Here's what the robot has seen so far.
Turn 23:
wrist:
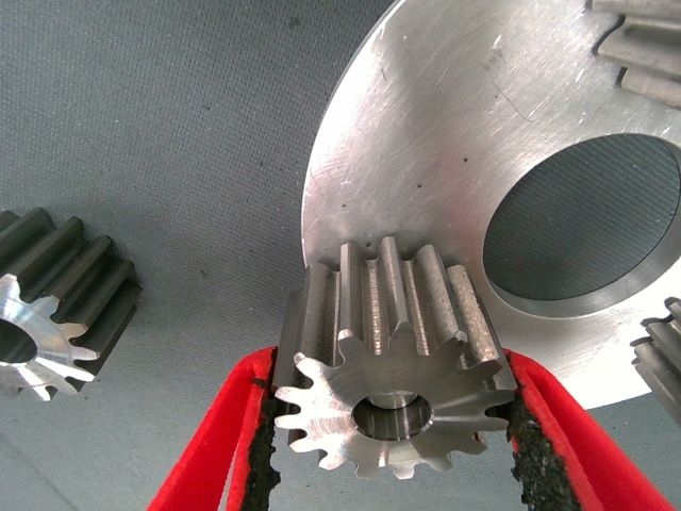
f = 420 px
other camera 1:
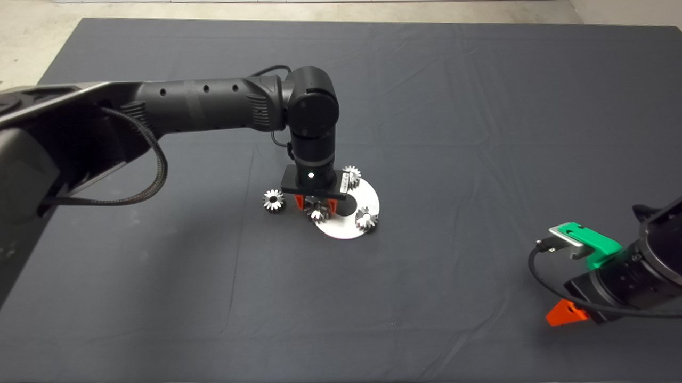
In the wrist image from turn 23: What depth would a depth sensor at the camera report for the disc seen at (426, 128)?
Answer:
Roughly 8.1 centimeters from the viewpoint.
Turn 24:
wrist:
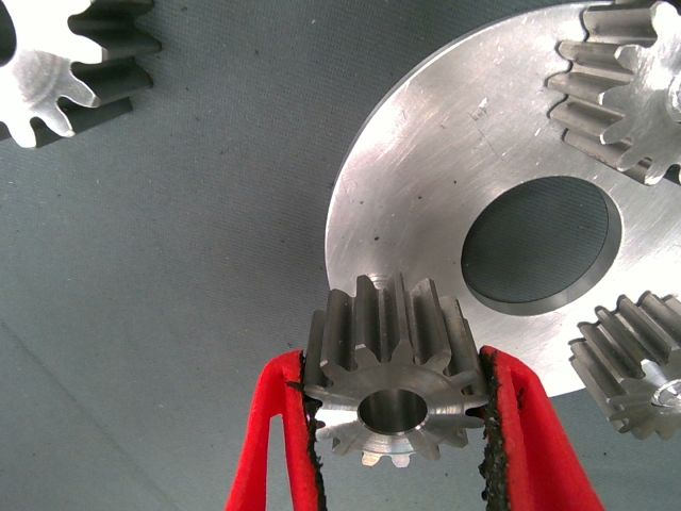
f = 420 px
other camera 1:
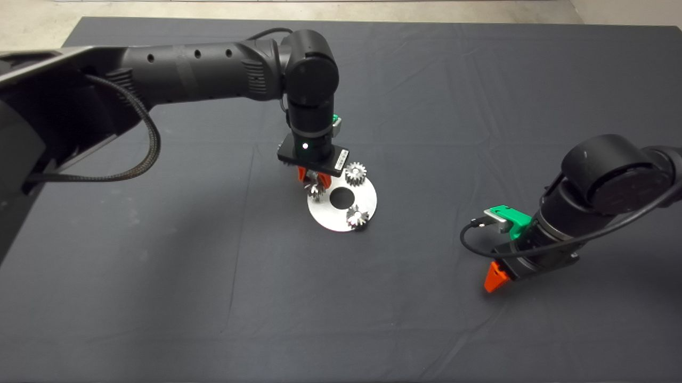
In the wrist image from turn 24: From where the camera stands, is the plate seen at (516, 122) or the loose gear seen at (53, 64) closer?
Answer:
That would be the loose gear.
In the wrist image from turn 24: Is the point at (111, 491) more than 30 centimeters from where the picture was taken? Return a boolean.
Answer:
false
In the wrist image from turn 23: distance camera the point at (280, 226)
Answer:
The point at (280, 226) sits about 10.2 centimeters away.
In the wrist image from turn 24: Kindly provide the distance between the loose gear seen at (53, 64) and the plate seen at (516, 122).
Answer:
Just about 10.9 centimeters.
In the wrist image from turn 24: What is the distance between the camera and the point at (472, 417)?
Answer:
Around 8.9 centimeters.
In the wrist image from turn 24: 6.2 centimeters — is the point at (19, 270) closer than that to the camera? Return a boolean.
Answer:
false
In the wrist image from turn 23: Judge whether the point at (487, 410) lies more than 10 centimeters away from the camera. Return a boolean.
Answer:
false
